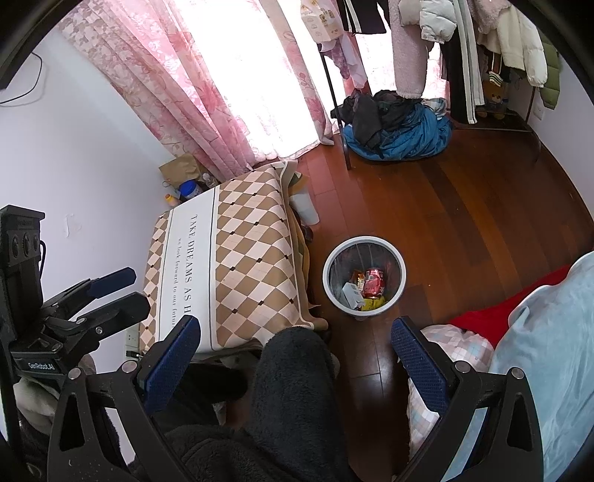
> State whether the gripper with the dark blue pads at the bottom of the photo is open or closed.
It is open.
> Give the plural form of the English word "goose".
Geese
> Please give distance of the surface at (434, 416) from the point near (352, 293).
about 53.5 cm
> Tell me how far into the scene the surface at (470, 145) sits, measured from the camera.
about 95.4 cm
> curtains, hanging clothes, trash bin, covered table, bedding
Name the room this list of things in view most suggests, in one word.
Bedroom
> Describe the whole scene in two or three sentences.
A room with a reddish-brown wooden floor is seen from above, with pink curtains over a bright window and clothes hanging on a rack. A table with a brown and cream checkered cover stands on the left, near a round bin with some items inside. Light blue bedding is on the right, and black gripper parts with dark blue pads are in the foreground.
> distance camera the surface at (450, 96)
about 70.9 cm
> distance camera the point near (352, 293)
about 77.7 cm
